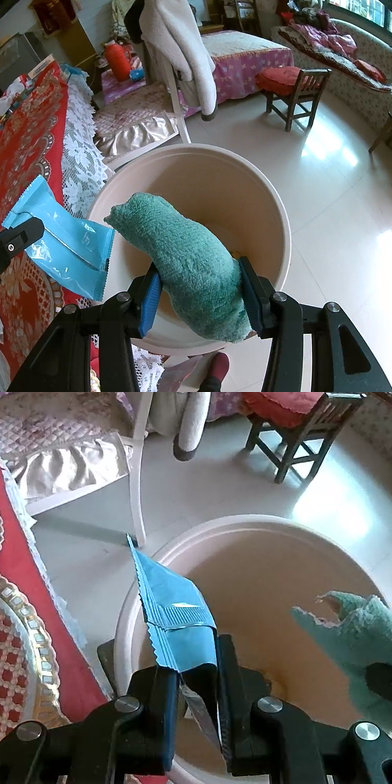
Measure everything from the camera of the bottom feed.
- Could you tell me how far apart the blue foil wrapper at column 174, row 614 and the surface at column 351, row 610 really are? I need it in cm.
- 10.9 cm
- Which is nearer in depth, the surface at column 351, row 610 or the blue foil wrapper at column 174, row 614?
- The blue foil wrapper at column 174, row 614
- Taking depth into account, what's the distance between the surface at column 78, row 698 and the cream plastic bin at column 231, row 536? I need it in cm.
- 20.1 cm
- Of the surface at column 316, row 516 and the cream plastic bin at column 231, row 536, which has the smaller depth?
- The cream plastic bin at column 231, row 536
- What's the depth to the surface at column 49, row 411? I need it in cm.
- 66.9 cm
- Seen from the camera, which is farther off, the surface at column 251, row 497 or the surface at column 345, row 562?
- The surface at column 251, row 497
- What distance is the surface at column 78, row 698 from the camera at? I need it in cm.
- 17.0 cm
- How far does the camera sit from the surface at column 326, row 530? I need it in cm.
- 129.1 cm
